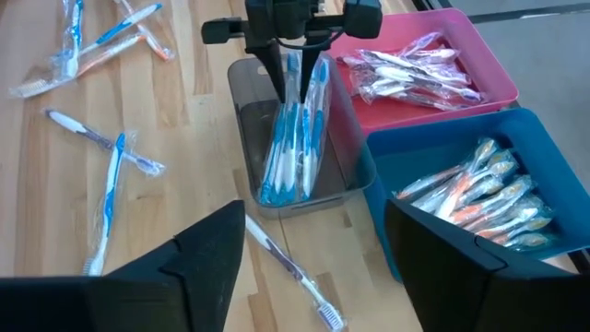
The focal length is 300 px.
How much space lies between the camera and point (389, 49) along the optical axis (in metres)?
0.488

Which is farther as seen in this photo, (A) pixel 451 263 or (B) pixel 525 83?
(B) pixel 525 83

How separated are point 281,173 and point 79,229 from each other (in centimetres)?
24.3

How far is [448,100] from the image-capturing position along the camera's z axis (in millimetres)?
454

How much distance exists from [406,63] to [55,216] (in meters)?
0.503

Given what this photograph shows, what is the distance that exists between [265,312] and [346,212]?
0.153 metres

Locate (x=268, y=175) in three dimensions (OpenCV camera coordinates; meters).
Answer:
(-0.030, 0.014, 0.356)

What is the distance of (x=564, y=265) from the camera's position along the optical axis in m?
0.387

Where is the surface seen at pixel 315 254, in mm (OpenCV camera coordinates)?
(26, 108, 362)

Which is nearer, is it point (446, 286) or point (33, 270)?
point (446, 286)

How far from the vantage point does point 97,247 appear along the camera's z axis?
0.340 metres

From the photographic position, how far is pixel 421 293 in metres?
0.083

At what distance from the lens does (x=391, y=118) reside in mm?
452

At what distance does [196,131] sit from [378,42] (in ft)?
1.023

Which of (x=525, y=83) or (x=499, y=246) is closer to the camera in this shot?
(x=499, y=246)

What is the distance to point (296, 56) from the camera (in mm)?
373

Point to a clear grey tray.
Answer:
(343, 168)

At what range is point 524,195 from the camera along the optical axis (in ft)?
1.287
